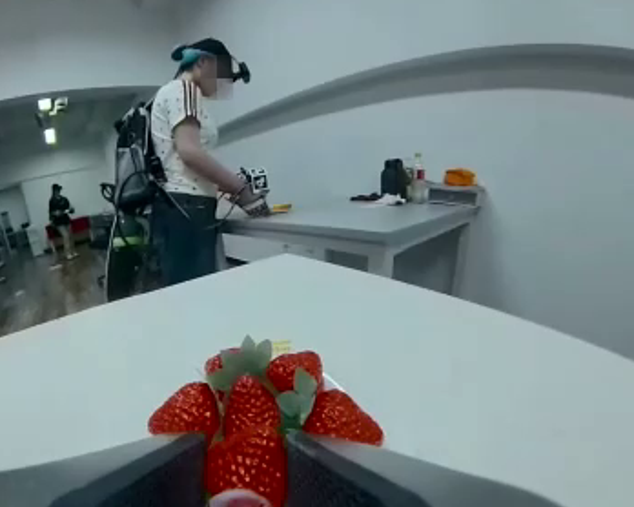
Q: How far is the spot at x=306, y=53 from me, looking through this camera (m)? Roughly is fine. Return JSON.
A: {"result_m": 1.7}
Q: Let me know the depth of the spot at x=348, y=150. [m] Roughly is fine. Return JSON.
A: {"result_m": 1.8}
Q: How far would I have to move to get from the spot at x=306, y=53 to the spot at x=214, y=227 in a straight line (m)? Roughly is fine. Return JSON.
A: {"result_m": 1.4}
Q: What's the distance from my viewpoint to the spot at x=203, y=316 (m)? Roughly is fine. Return JSON.
A: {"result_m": 0.3}
Q: Say which is more distant from the camera: the spot at x=361, y=362 or the spot at x=294, y=166. Return JSON.
A: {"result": "spot at x=294, y=166"}
